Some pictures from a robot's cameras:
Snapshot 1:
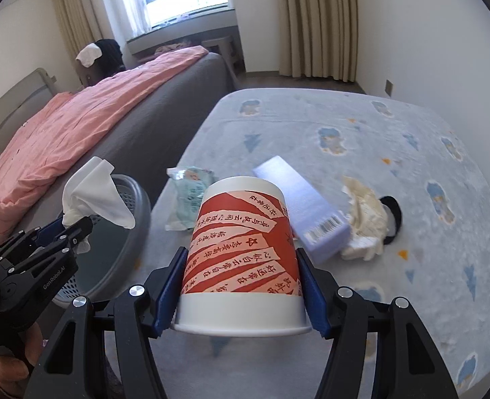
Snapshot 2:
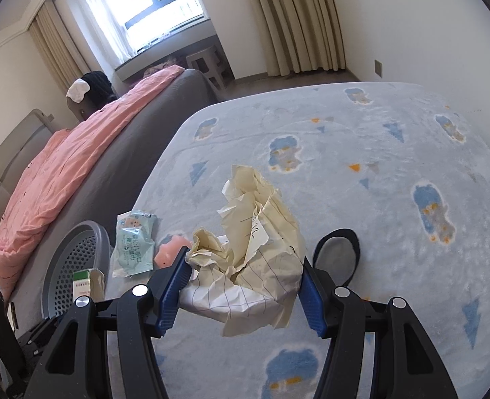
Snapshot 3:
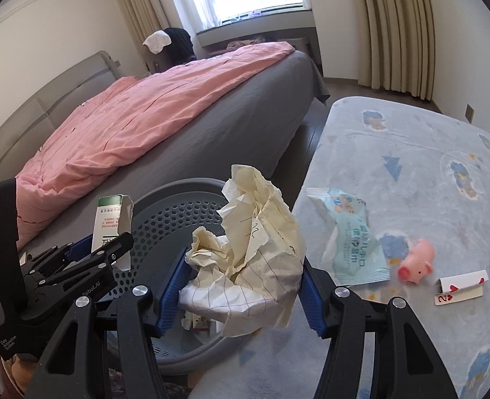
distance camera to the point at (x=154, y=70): 1.55 meters.
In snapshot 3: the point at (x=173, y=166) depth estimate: 0.37 meters.
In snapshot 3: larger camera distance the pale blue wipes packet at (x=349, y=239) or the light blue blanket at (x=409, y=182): The light blue blanket.
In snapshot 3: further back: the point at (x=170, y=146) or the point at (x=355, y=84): The point at (x=355, y=84).
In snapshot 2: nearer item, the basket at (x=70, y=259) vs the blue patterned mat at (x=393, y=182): The blue patterned mat.
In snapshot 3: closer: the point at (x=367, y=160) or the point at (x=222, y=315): The point at (x=222, y=315).
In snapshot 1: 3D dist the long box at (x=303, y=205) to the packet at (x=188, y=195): 0.14 meters.
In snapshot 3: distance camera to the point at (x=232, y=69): 0.55 meters.
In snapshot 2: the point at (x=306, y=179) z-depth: 0.26 meters.
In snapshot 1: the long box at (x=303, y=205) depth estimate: 0.20 meters.
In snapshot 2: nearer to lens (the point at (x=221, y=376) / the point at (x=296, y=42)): The point at (x=221, y=376).
